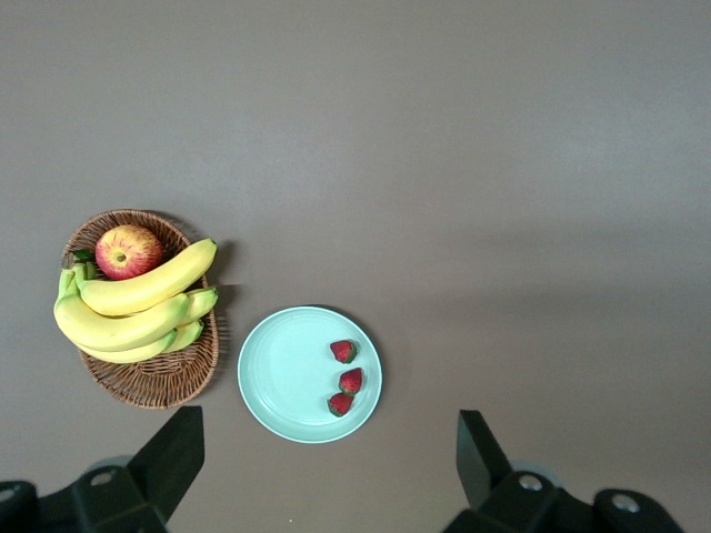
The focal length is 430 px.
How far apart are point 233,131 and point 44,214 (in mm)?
299

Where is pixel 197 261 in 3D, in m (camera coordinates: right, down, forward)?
(-0.198, -0.012, 0.526)

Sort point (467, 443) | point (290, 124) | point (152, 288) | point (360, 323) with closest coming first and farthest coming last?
point (467, 443) < point (152, 288) < point (290, 124) < point (360, 323)

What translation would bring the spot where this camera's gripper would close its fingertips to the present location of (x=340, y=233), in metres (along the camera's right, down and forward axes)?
(-0.014, -0.112, 0.411)

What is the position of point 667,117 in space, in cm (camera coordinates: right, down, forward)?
(37.8, -18.9, 52.4)

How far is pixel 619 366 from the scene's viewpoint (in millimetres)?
579

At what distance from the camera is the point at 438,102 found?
53.9 cm

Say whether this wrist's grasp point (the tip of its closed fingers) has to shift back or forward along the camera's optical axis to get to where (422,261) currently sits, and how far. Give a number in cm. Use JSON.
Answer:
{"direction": "forward", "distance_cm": 41.0}

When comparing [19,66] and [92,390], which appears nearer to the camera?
[19,66]

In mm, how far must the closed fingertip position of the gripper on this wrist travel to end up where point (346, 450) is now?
506

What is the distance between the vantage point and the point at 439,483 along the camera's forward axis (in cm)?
62.7

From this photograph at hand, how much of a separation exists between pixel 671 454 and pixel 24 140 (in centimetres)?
99.1

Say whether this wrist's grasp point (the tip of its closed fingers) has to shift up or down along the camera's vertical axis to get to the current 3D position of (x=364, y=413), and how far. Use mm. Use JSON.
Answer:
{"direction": "down", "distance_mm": 135}

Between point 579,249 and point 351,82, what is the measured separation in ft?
1.191

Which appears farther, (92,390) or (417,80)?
(92,390)

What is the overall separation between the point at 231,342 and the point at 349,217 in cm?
24.6

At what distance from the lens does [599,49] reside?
0.517 meters

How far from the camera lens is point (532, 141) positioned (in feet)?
1.768

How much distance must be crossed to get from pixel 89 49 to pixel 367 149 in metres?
0.386

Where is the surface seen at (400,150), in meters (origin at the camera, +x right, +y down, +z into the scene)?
(0.053, -0.155, 0.552)

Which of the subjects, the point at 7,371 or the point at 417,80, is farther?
the point at 7,371

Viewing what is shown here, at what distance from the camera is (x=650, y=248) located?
0.551 metres

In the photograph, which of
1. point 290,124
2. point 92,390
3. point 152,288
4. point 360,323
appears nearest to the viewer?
point 152,288

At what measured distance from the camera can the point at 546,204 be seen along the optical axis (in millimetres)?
551

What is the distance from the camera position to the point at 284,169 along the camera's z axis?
1.858 feet

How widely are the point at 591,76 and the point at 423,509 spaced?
2.074ft

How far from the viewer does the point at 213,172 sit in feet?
1.881
